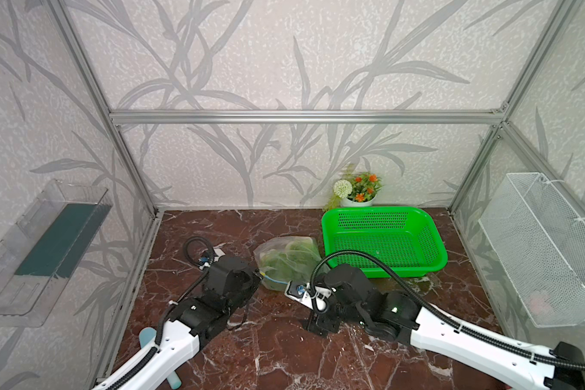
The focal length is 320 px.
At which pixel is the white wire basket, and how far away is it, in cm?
(562, 271), 63.7 cm
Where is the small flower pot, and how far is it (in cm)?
(345, 202), 110.5 cm
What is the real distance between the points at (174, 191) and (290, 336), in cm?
70.3
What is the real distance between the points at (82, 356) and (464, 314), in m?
1.102
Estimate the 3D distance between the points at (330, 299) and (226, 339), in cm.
40.3
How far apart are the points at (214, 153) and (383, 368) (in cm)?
84.9
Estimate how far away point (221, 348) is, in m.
0.886
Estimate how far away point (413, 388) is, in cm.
82.3
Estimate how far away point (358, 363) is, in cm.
85.9
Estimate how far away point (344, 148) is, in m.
1.080
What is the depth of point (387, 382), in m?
0.832
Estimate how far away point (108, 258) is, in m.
0.995
